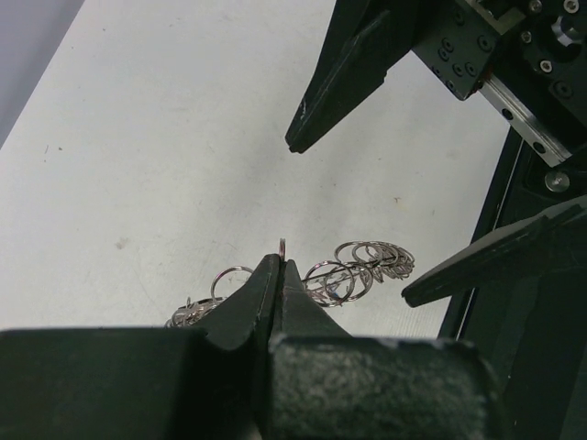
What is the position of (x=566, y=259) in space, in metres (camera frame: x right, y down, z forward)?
(0.092, 0.012, 0.119)

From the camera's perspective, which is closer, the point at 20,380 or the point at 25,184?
the point at 20,380

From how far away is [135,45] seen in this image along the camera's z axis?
57.3 cm

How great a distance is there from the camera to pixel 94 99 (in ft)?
1.842

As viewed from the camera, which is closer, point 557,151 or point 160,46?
point 557,151

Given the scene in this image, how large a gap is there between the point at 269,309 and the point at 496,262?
8.8 centimetres

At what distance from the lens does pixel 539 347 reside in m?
0.435

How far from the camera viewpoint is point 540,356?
43.3 centimetres

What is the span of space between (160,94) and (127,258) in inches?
10.00

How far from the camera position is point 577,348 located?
431 millimetres

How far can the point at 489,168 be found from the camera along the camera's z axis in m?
0.483

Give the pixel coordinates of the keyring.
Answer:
(362,268)

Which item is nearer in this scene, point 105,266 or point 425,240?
point 425,240

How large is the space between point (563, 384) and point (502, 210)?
220mm

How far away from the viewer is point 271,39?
0.551 m

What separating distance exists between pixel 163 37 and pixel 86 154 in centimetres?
22.2

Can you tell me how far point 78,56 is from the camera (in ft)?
1.899

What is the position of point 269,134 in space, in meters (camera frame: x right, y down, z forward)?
(-0.032, -0.130, 0.523)
